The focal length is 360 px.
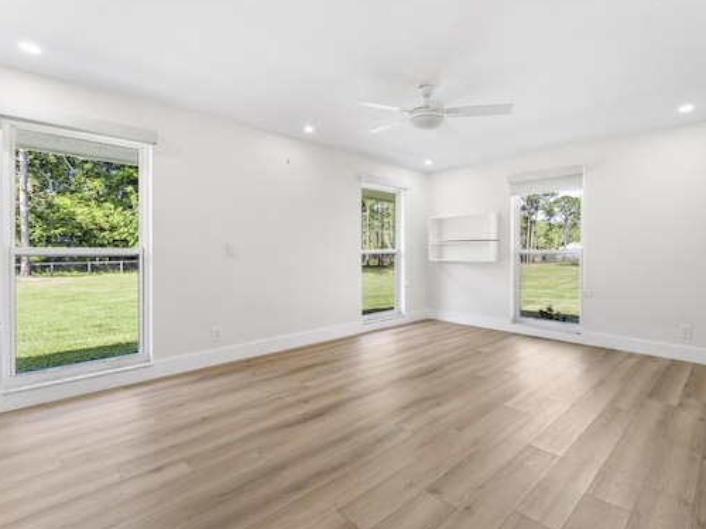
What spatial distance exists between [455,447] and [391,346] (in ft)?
7.65

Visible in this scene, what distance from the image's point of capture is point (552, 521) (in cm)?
159

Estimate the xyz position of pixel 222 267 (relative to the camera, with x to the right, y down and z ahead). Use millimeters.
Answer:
(-1367, 20, 4006)

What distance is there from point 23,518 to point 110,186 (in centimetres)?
260

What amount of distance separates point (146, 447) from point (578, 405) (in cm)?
299

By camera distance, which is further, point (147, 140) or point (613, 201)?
point (613, 201)

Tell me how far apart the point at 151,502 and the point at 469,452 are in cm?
167

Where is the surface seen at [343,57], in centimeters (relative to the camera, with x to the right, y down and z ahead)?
(-6, -149, 257)

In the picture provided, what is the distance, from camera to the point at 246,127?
13.5ft

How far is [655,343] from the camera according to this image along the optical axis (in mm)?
3871

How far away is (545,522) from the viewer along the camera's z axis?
158 centimetres

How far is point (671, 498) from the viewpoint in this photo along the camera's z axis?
5.53 feet

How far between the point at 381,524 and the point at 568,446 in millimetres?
1287

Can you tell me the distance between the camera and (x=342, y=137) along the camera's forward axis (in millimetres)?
4396

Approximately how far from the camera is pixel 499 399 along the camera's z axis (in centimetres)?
286

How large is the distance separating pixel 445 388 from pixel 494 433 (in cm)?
79

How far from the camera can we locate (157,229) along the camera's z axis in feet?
11.8

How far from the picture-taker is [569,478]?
1862mm

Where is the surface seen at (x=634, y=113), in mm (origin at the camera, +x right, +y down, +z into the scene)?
(2814, -1507, 3367)

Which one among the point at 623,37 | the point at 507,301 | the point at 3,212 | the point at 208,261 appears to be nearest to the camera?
the point at 623,37

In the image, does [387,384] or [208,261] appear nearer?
[387,384]

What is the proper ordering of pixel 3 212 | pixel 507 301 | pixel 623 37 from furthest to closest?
pixel 507 301 > pixel 3 212 > pixel 623 37

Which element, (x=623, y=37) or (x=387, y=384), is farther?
(x=387, y=384)
